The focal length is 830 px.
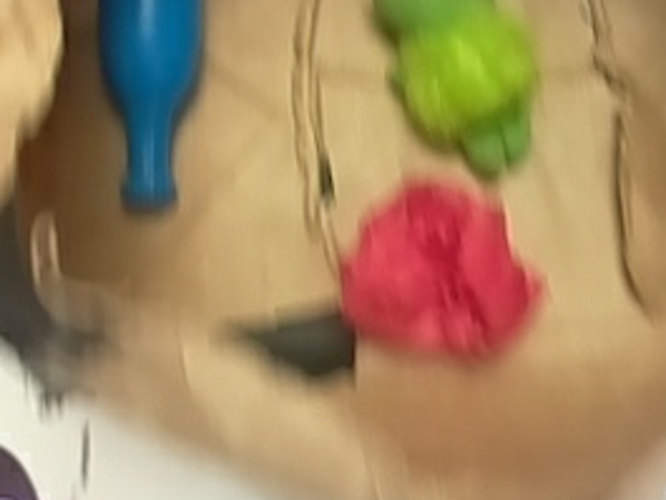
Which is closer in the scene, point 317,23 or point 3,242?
point 3,242

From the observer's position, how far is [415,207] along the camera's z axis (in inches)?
9.95

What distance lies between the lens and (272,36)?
0.916ft

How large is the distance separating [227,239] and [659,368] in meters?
0.14

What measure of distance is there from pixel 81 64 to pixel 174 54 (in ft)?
0.13

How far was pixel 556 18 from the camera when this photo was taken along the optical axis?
11.20 inches

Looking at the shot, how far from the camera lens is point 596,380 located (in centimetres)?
26.2

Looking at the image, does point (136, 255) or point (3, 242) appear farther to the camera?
point (136, 255)

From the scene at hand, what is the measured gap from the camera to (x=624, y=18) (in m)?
0.28

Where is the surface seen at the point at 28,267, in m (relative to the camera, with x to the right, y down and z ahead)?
(-0.058, 0.004, 0.158)

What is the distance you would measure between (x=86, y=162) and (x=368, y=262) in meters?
0.10

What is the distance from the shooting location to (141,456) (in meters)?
0.28

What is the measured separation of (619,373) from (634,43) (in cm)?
11.3

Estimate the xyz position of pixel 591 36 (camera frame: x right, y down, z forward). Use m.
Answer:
(0.090, -0.074, 0.284)

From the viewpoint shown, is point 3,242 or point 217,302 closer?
point 3,242

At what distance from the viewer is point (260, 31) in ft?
0.92

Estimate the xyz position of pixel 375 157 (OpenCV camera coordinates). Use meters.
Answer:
(0.014, -0.031, 0.277)

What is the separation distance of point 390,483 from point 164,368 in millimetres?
46

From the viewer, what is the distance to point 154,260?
0.27 m

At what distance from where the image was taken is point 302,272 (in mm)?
273

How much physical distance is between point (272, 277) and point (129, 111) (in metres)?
0.07
